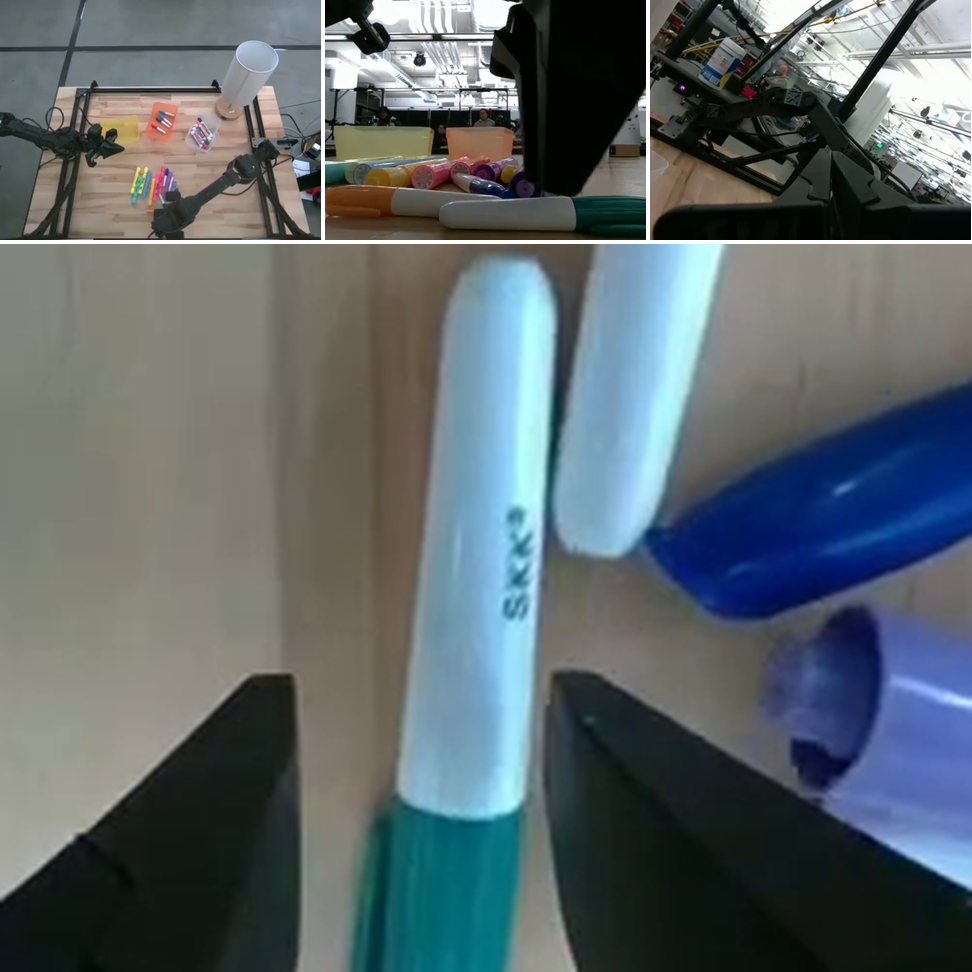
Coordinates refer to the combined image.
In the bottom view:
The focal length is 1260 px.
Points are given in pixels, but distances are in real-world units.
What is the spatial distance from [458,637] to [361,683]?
14 millimetres

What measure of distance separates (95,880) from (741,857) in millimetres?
37

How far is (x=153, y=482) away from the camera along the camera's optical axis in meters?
0.118

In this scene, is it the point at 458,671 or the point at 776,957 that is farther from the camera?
the point at 458,671

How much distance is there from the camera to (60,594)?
0.120 metres

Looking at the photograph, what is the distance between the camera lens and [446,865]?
0.391ft

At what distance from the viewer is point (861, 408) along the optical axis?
0.122 metres

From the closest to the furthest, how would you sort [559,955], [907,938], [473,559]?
[907,938] < [473,559] < [559,955]

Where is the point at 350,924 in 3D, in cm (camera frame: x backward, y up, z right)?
(-13.0, -3.2, -1.4)

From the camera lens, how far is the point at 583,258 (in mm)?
116

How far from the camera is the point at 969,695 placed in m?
0.119

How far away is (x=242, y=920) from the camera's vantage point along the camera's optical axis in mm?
68

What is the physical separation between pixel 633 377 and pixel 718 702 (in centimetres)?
3.4

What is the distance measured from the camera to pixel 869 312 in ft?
0.393

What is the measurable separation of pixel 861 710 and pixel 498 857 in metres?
0.036

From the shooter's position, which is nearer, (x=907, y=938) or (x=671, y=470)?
(x=907, y=938)

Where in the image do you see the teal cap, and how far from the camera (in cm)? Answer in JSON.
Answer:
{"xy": [440, 961], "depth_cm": 12.1}

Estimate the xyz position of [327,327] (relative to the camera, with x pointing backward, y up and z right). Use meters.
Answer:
(-0.116, 0.026, -0.015)
